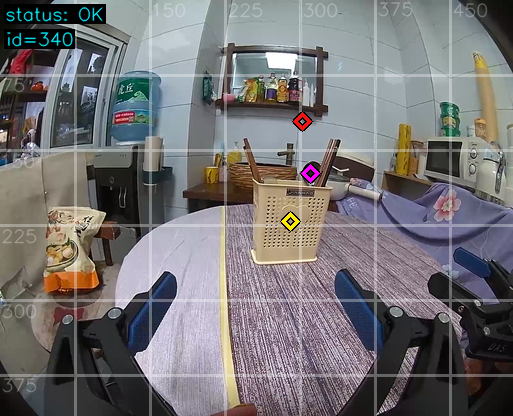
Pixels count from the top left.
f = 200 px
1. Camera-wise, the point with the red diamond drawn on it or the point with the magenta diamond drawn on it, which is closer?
point with the magenta diamond drawn on it
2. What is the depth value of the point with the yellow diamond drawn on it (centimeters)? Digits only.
34.9
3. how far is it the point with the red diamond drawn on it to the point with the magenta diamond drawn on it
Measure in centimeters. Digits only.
103.3
